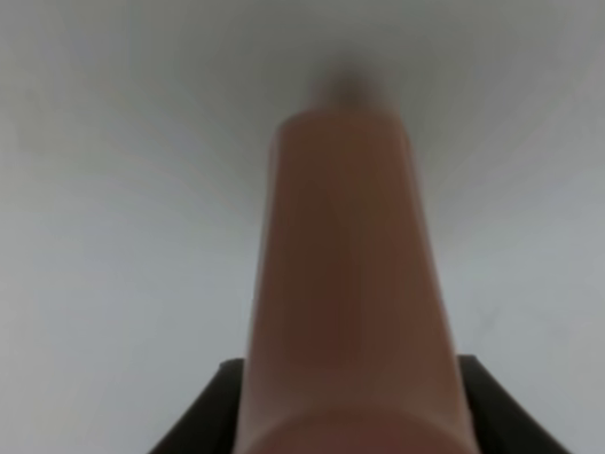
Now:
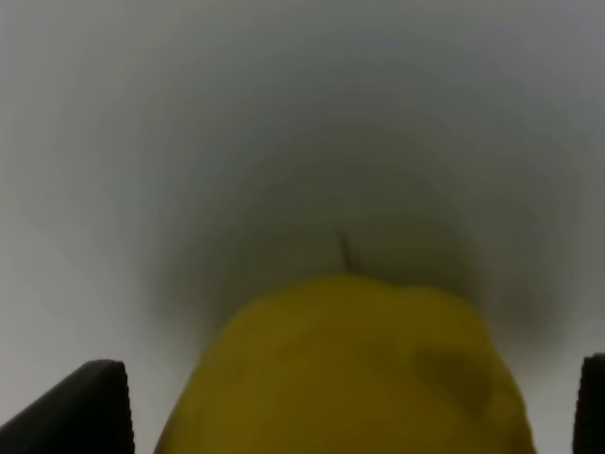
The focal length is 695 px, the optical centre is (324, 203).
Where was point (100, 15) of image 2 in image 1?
out of view
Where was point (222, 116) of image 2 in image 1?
out of view
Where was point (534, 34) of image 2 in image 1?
out of view
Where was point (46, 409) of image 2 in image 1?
on the gripper
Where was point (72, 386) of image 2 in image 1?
on the gripper
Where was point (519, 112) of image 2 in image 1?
out of view
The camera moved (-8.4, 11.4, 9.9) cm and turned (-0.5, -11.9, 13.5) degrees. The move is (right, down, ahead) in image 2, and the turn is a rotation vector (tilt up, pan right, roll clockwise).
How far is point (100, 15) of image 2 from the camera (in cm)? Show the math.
Match in image 1: out of view, so can't triangulate
Depth ≈ 10.4 cm
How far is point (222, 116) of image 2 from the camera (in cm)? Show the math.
Match in image 1: out of view, so can't triangulate
Depth ≈ 11.1 cm
